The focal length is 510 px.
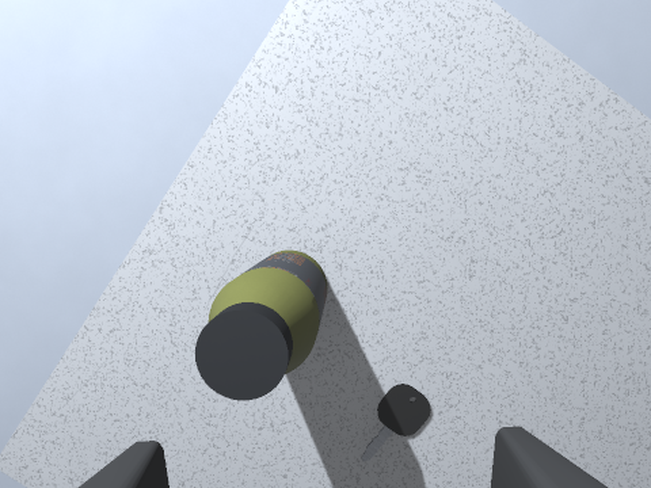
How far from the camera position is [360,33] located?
281 millimetres

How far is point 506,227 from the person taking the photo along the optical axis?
28.5 centimetres

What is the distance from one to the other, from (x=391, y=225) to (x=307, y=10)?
0.405 feet

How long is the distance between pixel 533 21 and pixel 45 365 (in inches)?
13.25

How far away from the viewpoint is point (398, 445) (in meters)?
0.298

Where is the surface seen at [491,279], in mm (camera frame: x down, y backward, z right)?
(21, -288, 95)

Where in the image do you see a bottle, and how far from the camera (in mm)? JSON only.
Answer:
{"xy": [255, 328], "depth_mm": 163}

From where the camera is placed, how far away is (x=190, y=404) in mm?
303

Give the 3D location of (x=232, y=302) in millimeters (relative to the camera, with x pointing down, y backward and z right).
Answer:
(21, -183, -33)

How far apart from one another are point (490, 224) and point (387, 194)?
0.060 metres

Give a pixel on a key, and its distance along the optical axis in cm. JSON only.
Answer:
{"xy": [399, 415], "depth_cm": 29.4}

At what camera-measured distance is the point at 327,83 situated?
28.4 centimetres

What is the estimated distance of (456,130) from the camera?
28.2 cm

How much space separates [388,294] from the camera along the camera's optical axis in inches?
11.48

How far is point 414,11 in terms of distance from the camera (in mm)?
279

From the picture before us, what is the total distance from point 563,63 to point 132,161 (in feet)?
0.793
